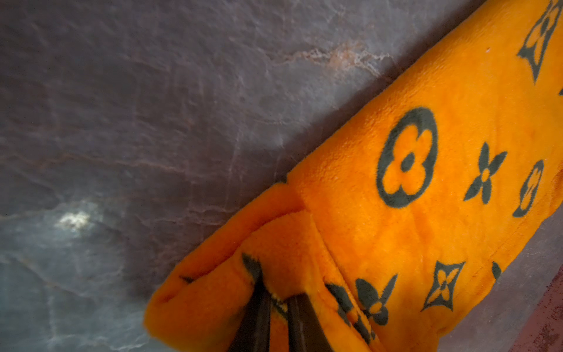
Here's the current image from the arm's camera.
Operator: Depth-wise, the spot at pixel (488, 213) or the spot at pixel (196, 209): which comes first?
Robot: The spot at pixel (196, 209).
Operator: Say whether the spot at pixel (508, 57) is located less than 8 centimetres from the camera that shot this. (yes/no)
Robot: No.
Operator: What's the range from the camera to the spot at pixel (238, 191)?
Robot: About 9.1 centimetres.
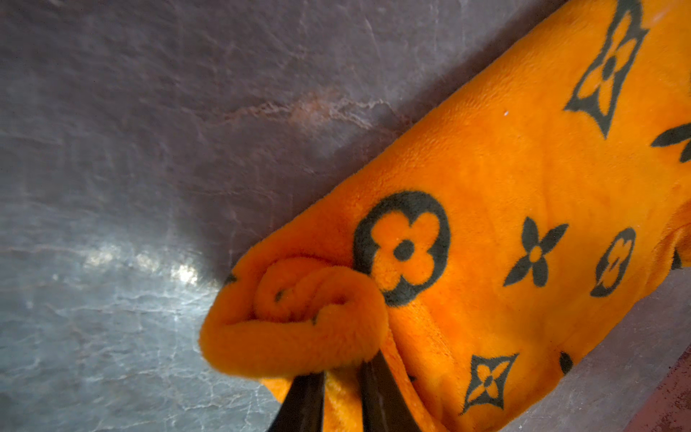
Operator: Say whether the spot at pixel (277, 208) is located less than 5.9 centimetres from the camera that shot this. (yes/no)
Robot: No.
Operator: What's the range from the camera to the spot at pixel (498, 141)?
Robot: About 10.9 centimetres.
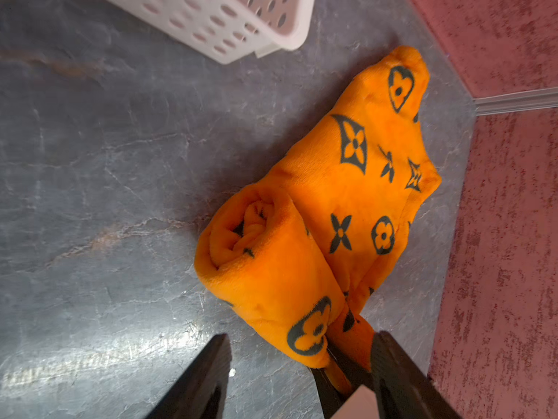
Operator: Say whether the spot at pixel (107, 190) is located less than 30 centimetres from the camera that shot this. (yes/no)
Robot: Yes.
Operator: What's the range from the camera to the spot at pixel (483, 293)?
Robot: About 59.2 centimetres.
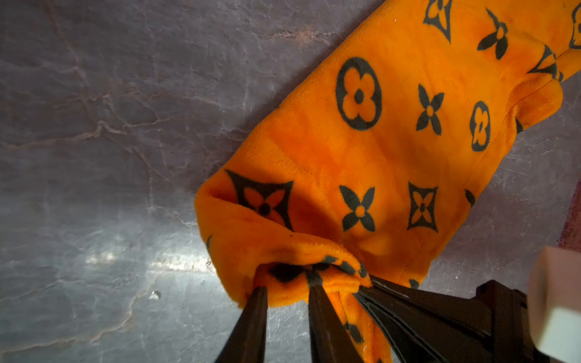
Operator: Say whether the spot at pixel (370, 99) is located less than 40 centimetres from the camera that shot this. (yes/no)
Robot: Yes.
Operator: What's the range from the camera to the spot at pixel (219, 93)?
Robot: About 14.4 centimetres.
